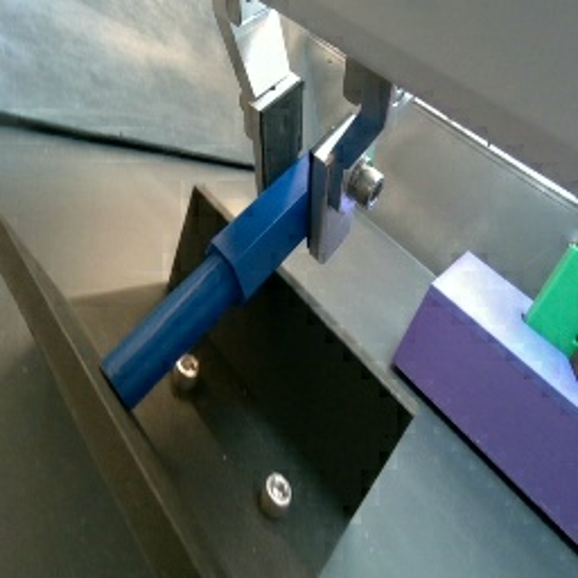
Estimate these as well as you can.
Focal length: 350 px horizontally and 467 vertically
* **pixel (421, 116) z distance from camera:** 509 mm
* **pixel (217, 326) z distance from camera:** 162 mm
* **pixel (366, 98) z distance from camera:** 109 mm
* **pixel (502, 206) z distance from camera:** 465 mm
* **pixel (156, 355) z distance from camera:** 112 mm
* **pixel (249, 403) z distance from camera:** 148 mm
